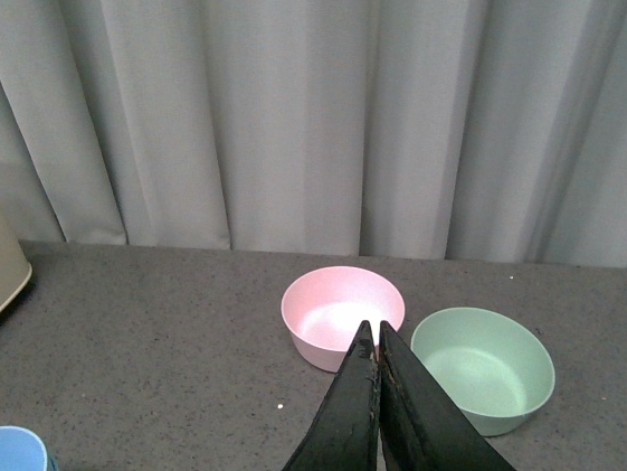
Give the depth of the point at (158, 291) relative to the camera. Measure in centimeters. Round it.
I'd estimate 53 cm.
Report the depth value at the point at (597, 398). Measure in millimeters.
About 392 mm.
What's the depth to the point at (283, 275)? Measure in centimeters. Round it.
Roughly 55 cm from the viewpoint.
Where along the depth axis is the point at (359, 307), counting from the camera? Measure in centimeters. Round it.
Somewhere near 49 cm.
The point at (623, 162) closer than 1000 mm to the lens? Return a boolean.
True
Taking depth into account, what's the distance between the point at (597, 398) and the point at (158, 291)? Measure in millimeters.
Around 469 mm, point to point.
